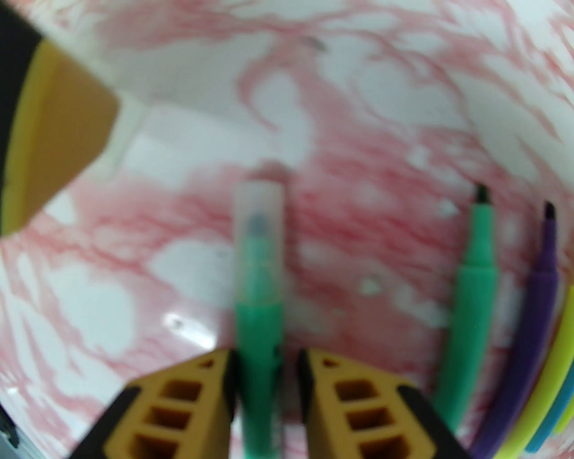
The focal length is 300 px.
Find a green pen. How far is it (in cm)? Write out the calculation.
Pixel: (258, 322)
Endpoints: (235, 319), (284, 319)
Size in the image = 284 - 235 = 49 px
Actual size ~ 1.5 cm
Depth = focal length * actual size / size in the image = 300 * 1.5 / 49 = 9.2 cm
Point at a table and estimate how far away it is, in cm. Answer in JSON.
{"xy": [403, 89], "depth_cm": 9.0}
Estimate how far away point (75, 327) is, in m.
0.112
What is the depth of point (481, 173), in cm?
8.3
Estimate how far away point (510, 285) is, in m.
0.079
